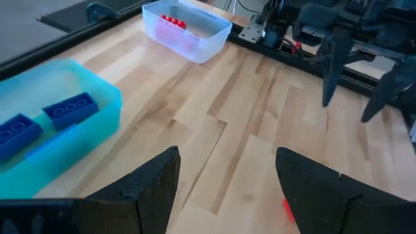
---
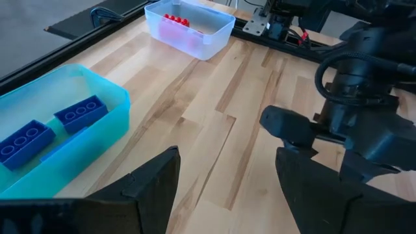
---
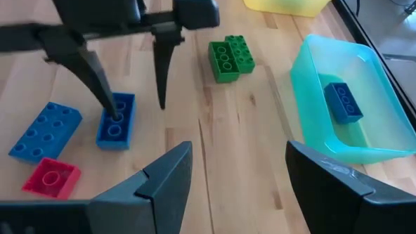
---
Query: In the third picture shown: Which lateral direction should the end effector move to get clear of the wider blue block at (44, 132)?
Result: Right
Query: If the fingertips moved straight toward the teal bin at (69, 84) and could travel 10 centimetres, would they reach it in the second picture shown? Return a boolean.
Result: False
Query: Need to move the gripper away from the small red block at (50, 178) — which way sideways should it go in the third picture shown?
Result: Right
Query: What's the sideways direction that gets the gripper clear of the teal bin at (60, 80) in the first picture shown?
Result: Right
